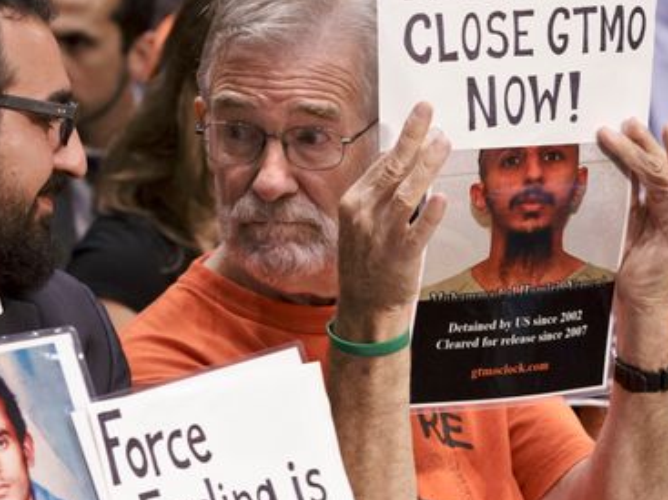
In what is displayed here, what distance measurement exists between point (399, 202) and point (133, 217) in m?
3.46

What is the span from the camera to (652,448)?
5.81 metres

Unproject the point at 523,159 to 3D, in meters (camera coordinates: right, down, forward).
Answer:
(0.25, -0.12, 5.38)

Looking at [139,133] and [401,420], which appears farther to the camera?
[139,133]

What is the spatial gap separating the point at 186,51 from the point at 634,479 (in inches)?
104

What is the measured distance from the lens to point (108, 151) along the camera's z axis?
913cm

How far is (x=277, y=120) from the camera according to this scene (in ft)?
19.0

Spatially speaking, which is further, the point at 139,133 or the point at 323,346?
the point at 139,133

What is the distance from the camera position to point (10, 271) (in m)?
5.56

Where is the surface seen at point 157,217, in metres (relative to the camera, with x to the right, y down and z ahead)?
(-0.38, -0.07, 8.51)

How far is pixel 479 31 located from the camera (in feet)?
17.3

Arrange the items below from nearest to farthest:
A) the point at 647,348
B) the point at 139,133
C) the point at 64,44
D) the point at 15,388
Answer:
the point at 15,388, the point at 647,348, the point at 139,133, the point at 64,44

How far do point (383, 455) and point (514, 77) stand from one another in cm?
55

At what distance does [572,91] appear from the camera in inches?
213

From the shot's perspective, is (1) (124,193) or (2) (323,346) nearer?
(2) (323,346)

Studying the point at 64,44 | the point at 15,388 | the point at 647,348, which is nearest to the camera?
the point at 15,388

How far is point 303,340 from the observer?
19.8 ft

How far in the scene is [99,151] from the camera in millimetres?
10117

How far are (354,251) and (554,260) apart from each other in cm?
43

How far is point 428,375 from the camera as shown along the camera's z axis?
18.1ft

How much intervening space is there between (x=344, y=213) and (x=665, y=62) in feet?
22.7

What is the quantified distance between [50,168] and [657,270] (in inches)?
34.3

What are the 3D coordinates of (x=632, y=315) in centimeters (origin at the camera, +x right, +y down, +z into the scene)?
(43, 9, 570)
